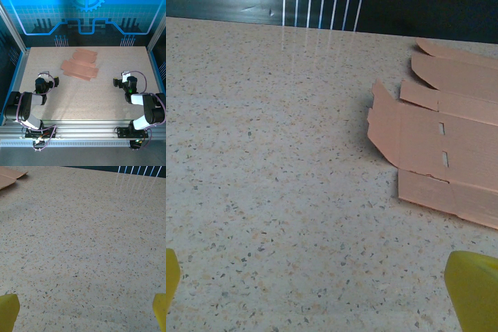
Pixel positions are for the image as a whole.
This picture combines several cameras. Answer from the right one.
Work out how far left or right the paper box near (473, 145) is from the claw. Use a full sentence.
Measured sideways from the fingers, the position of the paper box near (473, 145) is 0.159 m to the right.
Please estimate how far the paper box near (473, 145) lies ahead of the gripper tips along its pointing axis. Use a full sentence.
Depth-wise, along the approach, the paper box near (473, 145) lies in front of the fingers by 0.179 m.
